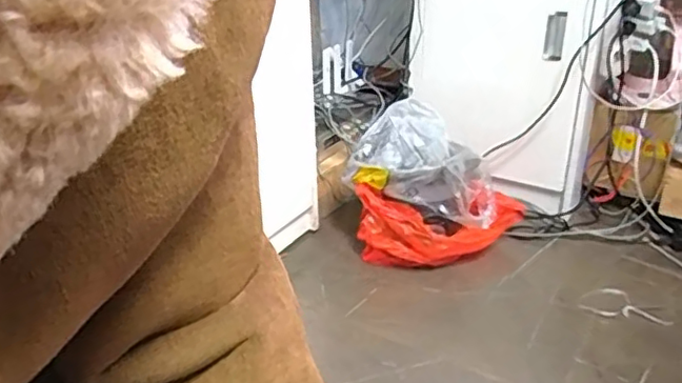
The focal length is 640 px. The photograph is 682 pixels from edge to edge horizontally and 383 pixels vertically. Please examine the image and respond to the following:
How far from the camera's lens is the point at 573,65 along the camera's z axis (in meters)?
1.38

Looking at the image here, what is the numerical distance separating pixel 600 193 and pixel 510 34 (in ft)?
1.38

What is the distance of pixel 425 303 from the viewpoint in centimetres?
129.2

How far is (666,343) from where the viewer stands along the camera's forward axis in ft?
3.82

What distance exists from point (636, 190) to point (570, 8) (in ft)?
1.49

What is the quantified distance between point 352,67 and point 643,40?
2.435 feet

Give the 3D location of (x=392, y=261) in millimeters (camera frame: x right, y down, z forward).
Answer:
(110, 150, 1384)

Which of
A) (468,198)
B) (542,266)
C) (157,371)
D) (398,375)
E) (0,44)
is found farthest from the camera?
(542,266)

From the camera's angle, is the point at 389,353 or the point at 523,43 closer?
the point at 389,353

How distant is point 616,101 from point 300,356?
4.041ft

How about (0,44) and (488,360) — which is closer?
(0,44)

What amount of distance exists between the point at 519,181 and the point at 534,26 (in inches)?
14.27

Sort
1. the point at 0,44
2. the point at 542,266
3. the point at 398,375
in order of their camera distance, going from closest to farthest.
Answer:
the point at 0,44 → the point at 398,375 → the point at 542,266

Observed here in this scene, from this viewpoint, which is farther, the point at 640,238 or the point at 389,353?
the point at 640,238

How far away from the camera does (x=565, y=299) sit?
4.300 ft

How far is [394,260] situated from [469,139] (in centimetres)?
40.6

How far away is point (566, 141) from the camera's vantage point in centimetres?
145.7

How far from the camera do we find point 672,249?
1.42m

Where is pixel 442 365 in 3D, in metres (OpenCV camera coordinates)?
(0.178, 0.306, 1.130)

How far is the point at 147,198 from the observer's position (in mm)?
217

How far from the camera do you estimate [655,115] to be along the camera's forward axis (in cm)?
136.1

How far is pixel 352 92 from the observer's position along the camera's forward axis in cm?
177.5

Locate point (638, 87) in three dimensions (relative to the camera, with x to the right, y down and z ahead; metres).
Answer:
(0.647, -0.226, 1.402)
